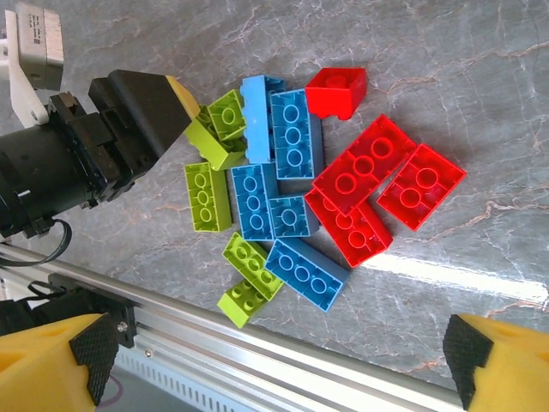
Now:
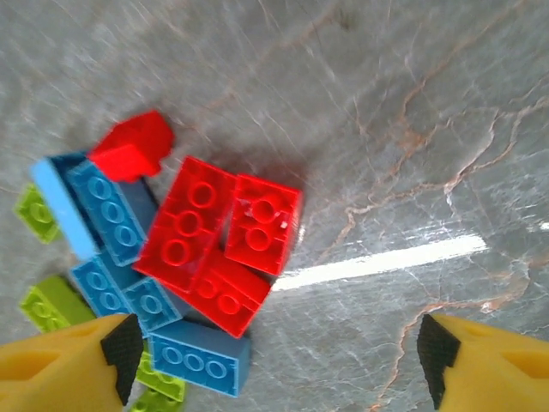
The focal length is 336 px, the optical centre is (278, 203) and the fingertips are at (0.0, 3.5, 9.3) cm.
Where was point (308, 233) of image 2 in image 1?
[444, 209]
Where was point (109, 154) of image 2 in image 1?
[319, 90]
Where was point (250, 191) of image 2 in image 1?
[422, 159]
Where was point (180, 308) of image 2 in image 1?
[312, 229]
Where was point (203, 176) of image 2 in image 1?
[388, 134]
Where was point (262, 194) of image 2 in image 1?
[433, 165]
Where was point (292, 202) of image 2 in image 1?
[457, 179]
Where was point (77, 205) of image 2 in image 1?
[269, 120]
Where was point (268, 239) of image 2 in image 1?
[419, 201]
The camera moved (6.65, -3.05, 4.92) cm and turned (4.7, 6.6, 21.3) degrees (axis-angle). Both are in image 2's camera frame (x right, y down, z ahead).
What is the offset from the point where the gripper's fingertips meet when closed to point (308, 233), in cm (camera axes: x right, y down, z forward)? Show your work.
Match in image 1: (444, 209)
Lens distortion: small
Without the rotation = (444, 209) rotated by (-4.7, -6.6, -21.3) degrees = (395, 184)
Shift in x = 395 - 308 = 87 px
Pixels from centre = 395 - 278 = 117 px
Depth = (focal length × move right - pixels from centre × move ahead) / shift = (336 × 6.65 - 117 × 4.92) / 87 = (2234.4 - 575.64) / 87 = 1658.76 / 87 = 19.1 cm
Right of the camera = (x - centre x) × depth / focal length = (308 - 278) × 19.1 / 336 = 1.7 cm
Down from the camera = (y - centre y) × depth / focal length = (233 - 203) × 19.1 / 336 = 1.7 cm
From the fingertips = (right, down, depth) - fingertips = (1.7, 1.7, 19.1) - (0.0, 3.5, 9.3) = (1.7, -1.8, 9.8) cm
Between the fingers? no
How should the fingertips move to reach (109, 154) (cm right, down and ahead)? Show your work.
Match in image 1: (319, 90)
Lens distortion: small
Without the rotation = (319, 90) rotated by (-4.7, -6.6, -21.3) degrees = (243, 119)
Shift in x = 243 - 109 = 134 px
Pixels from centre = 243 - 278 = -35 px
Depth = (focal length × move right - pixels from centre × move ahead) / shift = (336 × 6.65 - (-35) × 4.92) / 134 = (2234.4 - (-172.2)) / 134 = 2406.6 / 134 = 18.0 cm
Right of the camera = (x - centre x) × depth / focal length = (109 - 278) × 18.0 / 336 = -9.1 cm
Down from the camera = (y - centre y) × depth / focal length = (154 - 203) × 18.0 / 336 = -2.6 cm
From the fingertips = (right, down, depth) - fingertips = (-9.1, -2.6, 18.0) - (0.0, 3.5, 9.3) = (-9.1, -6.1, 8.7) cm
Between the fingers? no
